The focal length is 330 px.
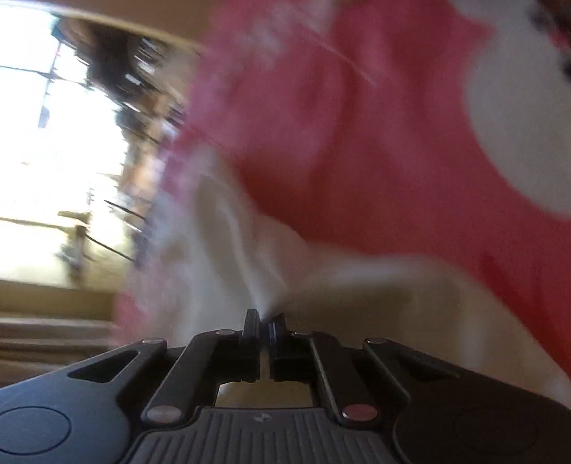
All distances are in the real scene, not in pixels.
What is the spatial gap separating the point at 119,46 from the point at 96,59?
0.137m

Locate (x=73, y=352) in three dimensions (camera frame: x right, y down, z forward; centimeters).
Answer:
(-107.9, 61.9, 138.4)

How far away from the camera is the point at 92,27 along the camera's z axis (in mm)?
1127

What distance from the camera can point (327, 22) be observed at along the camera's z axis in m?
0.170

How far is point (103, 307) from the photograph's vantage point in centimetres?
178.0

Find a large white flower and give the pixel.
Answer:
(544, 144)

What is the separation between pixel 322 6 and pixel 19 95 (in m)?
3.018

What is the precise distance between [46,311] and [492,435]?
2116 mm

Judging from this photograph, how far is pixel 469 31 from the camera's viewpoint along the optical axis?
102 millimetres

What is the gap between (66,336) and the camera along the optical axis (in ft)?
4.624

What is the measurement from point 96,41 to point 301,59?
1573mm

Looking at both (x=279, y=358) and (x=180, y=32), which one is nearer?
(x=279, y=358)

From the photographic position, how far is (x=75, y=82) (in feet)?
7.027

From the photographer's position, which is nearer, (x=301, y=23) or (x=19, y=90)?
(x=301, y=23)

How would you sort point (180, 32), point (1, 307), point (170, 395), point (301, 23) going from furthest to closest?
point (1, 307)
point (180, 32)
point (301, 23)
point (170, 395)

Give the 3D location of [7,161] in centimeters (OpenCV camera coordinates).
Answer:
(-236.3, -62.4, 208.3)

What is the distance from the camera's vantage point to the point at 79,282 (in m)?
1.739

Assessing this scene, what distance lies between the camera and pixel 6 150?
2.049m
